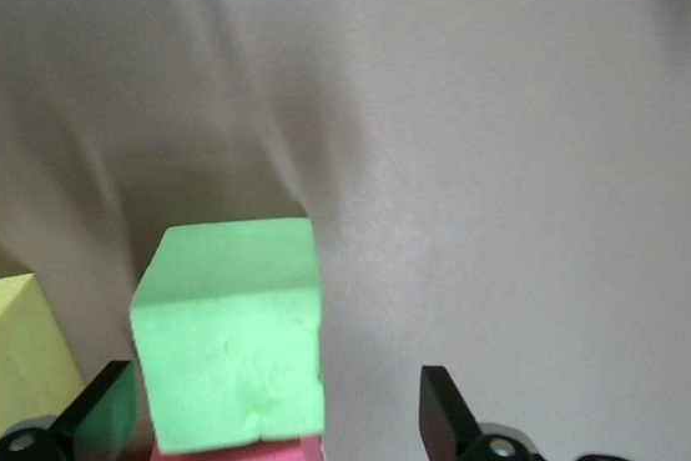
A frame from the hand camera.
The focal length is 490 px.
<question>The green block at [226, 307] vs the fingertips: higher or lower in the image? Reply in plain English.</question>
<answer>In the image, the green block at [226, 307] appears higher than the fingertips.</answer>
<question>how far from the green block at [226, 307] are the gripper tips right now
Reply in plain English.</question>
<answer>4.3cm away.</answer>
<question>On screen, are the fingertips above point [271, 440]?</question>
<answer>Yes.</answer>
